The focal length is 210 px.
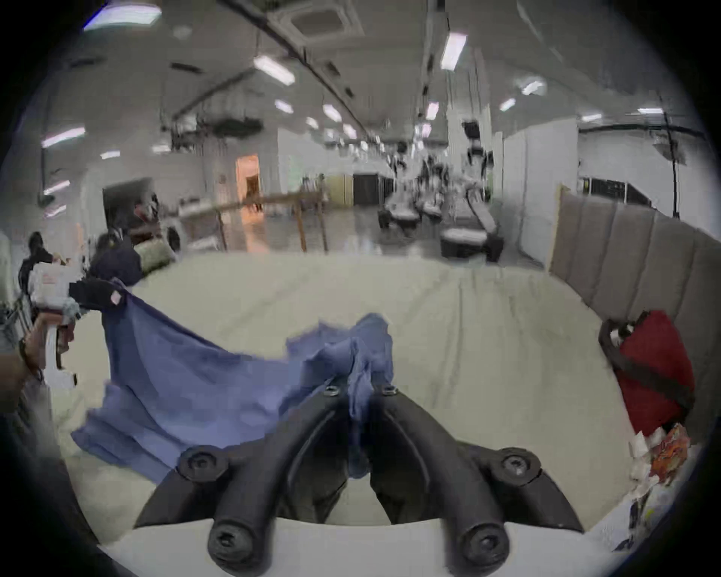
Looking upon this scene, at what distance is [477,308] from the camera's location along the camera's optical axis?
48.3 centimetres

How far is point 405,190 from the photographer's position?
3318 millimetres

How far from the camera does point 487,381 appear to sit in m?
0.282

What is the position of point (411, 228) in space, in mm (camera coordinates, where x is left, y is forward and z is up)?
(-863, 3452, 1026)

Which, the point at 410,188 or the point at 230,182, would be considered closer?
the point at 410,188

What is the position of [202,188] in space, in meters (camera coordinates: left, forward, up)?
(5.649, 5.695, 3.605)

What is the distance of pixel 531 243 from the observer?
2.160 meters

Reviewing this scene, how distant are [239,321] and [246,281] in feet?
0.897

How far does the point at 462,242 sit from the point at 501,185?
2095 millimetres

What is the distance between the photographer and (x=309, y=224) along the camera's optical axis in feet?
17.342

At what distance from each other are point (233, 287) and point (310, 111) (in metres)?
8.347

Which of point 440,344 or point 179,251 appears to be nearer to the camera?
point 440,344

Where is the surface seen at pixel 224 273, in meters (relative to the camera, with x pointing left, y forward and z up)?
(0.562, 0.765, 0.064)

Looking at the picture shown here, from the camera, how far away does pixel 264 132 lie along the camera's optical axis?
17.825 ft

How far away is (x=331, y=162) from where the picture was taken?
23.432 ft

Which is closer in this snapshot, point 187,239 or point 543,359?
point 543,359

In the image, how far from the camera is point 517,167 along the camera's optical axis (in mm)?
2242

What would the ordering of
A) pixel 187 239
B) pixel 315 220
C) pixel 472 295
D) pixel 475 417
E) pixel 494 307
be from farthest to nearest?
pixel 315 220, pixel 187 239, pixel 472 295, pixel 494 307, pixel 475 417

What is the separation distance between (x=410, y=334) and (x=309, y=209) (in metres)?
7.039

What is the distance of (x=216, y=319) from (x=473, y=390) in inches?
22.58

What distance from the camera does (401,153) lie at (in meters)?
3.101

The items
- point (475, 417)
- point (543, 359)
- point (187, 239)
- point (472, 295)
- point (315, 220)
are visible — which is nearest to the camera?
point (475, 417)

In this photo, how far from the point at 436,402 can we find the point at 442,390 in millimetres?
24
